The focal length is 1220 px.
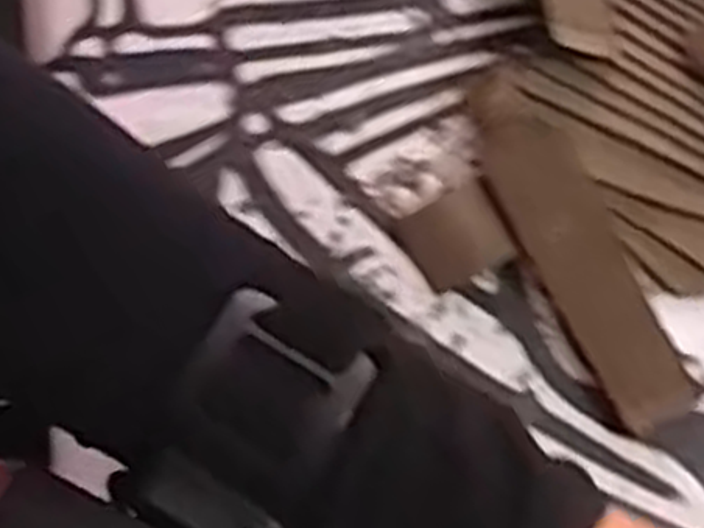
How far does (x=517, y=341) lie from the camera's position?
0.363 m

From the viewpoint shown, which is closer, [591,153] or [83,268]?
[83,268]

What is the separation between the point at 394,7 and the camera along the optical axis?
40.6cm

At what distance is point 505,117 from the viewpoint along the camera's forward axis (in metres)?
0.377

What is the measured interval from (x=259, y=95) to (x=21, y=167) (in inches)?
4.13

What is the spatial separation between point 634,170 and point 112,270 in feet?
0.535

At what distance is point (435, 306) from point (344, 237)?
0.035m

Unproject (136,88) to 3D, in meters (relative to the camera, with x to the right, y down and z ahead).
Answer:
(-0.069, -0.056, 0.388)

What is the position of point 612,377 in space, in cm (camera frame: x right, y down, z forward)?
(7.7, 3.4, 35.9)

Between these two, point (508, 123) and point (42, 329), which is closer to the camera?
point (42, 329)

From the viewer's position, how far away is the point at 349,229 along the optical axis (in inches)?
14.71

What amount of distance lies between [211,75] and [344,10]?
0.167 ft

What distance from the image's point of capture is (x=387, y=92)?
1.293ft

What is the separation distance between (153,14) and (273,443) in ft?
0.613

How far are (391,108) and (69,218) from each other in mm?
121

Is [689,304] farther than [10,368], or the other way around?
[689,304]

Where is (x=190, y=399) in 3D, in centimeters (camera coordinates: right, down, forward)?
(-3.4, 2.9, 26.3)

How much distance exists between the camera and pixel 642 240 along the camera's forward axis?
1.225 feet

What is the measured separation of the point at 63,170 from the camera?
1.009 ft

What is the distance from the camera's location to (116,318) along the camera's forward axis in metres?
0.333

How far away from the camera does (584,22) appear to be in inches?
15.22
